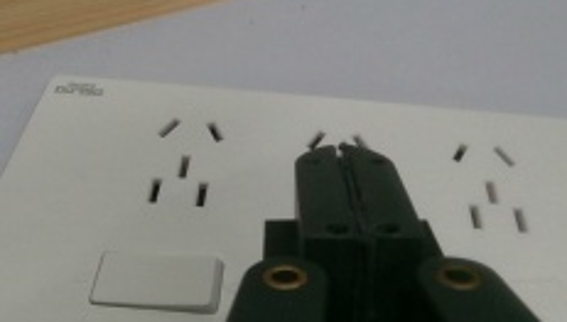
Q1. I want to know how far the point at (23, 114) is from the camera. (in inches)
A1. I'd estimate 7.6 in.

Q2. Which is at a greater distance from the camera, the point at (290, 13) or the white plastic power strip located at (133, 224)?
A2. Farther: the point at (290, 13)

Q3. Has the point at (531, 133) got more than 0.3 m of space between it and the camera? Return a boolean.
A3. false

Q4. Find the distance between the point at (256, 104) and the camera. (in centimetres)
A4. About 16.9 cm.

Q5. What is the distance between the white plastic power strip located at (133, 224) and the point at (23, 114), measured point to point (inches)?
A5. It comes to 3.3 in.

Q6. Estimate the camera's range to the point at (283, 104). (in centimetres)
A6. It's roughly 17.0 cm from the lens.

